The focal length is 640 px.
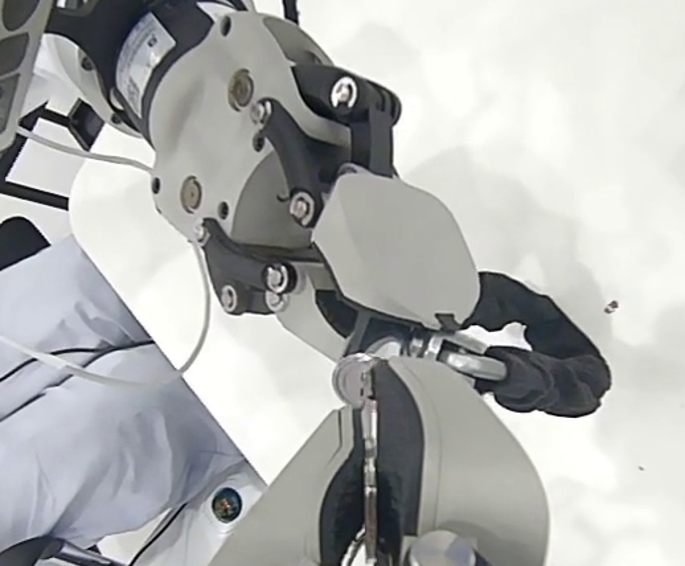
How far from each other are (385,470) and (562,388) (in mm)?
116

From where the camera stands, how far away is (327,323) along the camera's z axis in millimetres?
194

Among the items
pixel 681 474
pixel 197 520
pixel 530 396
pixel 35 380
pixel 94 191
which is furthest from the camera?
pixel 197 520

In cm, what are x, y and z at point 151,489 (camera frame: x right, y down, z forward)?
(-23.7, 24.9, 75.2)

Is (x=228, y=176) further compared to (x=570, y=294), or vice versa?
(x=570, y=294)

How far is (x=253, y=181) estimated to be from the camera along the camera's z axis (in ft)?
0.685

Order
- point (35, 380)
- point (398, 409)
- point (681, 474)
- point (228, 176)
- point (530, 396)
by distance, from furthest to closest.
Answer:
point (35, 380), point (681, 474), point (228, 176), point (530, 396), point (398, 409)

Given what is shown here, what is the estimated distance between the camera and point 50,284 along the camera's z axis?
0.780 metres

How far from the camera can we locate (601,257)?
41.4 centimetres

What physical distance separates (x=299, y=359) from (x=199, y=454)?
326 mm

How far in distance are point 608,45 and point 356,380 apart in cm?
36.6

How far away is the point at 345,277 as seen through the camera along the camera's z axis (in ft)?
0.545

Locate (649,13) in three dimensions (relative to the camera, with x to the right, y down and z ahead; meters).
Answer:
(0.196, -0.173, 0.419)

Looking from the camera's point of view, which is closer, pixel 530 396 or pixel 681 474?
pixel 530 396

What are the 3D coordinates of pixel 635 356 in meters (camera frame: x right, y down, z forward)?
(0.188, 0.045, 0.394)

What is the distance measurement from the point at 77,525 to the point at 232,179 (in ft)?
2.272

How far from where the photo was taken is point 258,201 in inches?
8.45

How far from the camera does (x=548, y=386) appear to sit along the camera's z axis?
0.628ft

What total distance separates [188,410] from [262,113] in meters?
0.613

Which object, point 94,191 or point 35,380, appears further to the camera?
point 35,380

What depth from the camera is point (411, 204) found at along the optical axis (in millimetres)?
190

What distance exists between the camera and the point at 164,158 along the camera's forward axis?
0.766ft

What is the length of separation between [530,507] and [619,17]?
0.422 metres
